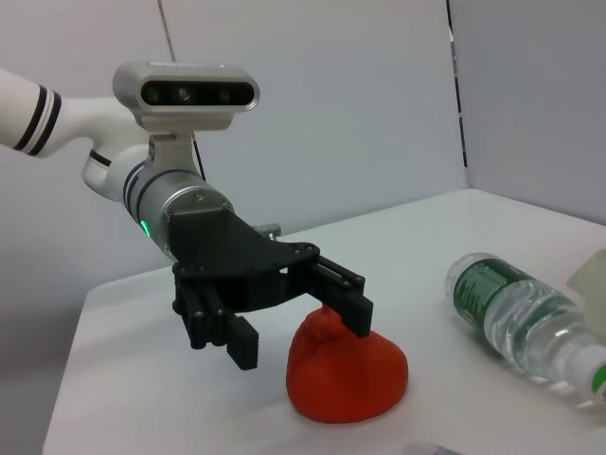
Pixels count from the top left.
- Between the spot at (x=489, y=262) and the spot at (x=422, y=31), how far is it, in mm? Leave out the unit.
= 501
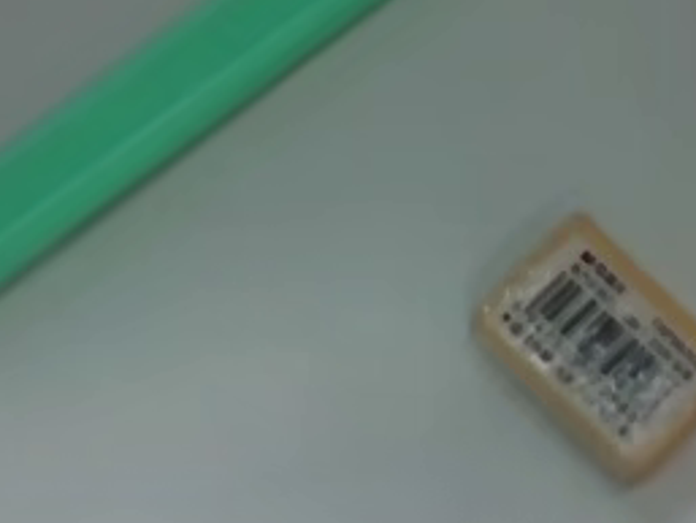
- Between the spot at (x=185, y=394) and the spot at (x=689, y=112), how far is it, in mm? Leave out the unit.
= 88
